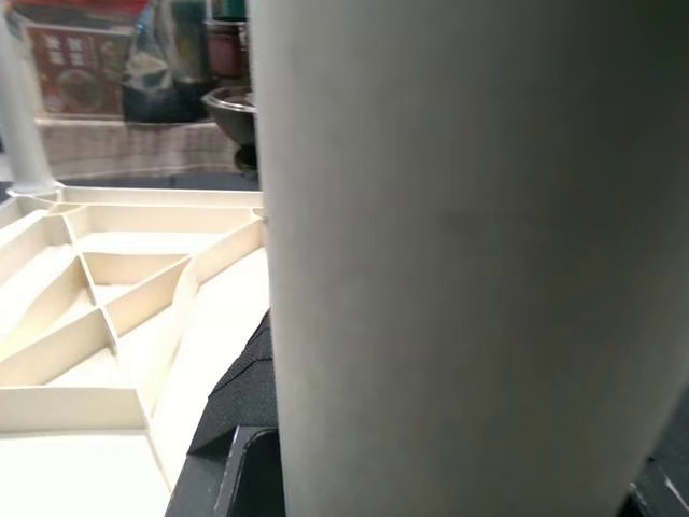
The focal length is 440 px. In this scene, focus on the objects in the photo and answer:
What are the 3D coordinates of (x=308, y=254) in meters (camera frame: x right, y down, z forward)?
(-0.004, 0.000, 0.047)

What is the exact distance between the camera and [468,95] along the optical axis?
0.121 feet

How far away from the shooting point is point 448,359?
4.6 cm

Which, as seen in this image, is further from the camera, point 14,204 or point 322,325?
point 14,204

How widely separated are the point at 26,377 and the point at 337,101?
0.282 meters

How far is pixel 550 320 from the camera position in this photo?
44 mm

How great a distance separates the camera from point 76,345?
26.3 centimetres

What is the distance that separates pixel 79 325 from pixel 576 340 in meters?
0.290

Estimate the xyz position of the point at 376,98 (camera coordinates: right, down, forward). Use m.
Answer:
(0.003, -0.014, 0.039)

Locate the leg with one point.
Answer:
(452, 248)

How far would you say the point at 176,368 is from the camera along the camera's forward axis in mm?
269

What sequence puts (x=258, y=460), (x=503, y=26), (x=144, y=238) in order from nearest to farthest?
1. (x=503, y=26)
2. (x=258, y=460)
3. (x=144, y=238)

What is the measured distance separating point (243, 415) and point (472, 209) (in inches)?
1.82

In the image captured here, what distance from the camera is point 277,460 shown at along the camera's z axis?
2.54 inches

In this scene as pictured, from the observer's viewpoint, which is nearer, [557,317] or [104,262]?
[557,317]

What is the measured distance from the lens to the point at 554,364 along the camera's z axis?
0.152 ft

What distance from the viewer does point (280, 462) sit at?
2.54 inches

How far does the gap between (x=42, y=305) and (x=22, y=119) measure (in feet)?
0.834
